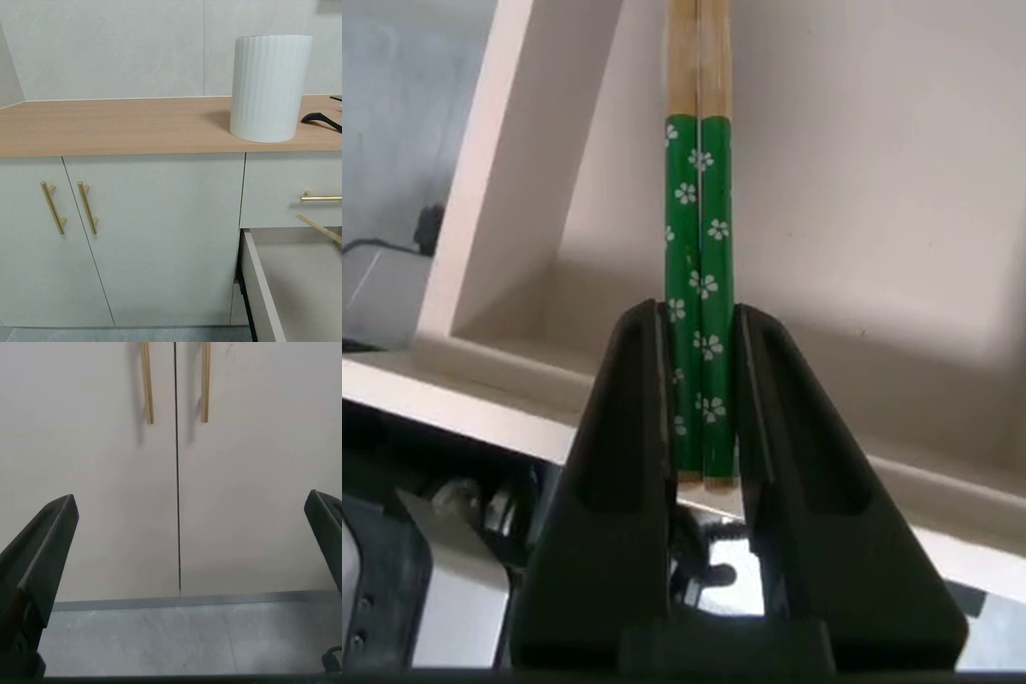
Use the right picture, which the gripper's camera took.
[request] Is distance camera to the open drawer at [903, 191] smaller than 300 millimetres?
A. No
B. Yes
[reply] A.
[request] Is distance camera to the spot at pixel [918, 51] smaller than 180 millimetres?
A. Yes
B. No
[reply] B.
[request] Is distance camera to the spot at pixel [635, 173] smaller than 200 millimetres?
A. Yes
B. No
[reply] B.
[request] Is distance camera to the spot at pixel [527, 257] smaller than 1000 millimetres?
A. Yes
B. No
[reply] A.
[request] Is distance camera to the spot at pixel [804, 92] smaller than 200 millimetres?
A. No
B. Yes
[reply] A.
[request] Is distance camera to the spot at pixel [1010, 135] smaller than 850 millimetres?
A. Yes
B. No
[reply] A.
